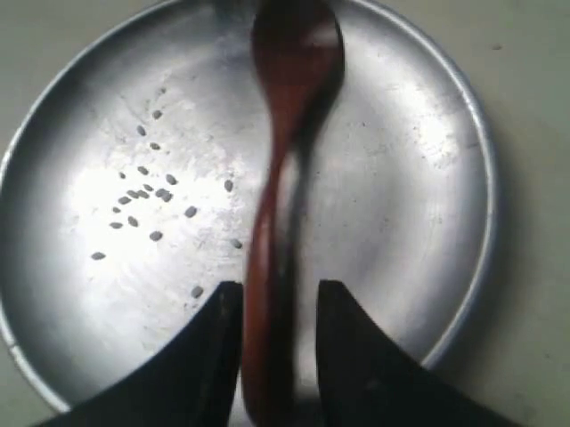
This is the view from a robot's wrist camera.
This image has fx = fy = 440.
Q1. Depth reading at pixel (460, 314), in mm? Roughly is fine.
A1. 140

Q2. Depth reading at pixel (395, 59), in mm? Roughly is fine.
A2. 190

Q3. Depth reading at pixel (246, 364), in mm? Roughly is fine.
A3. 146

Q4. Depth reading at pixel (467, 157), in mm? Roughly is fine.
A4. 165

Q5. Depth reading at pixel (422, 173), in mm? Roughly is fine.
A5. 172

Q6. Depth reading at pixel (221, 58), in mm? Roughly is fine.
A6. 214

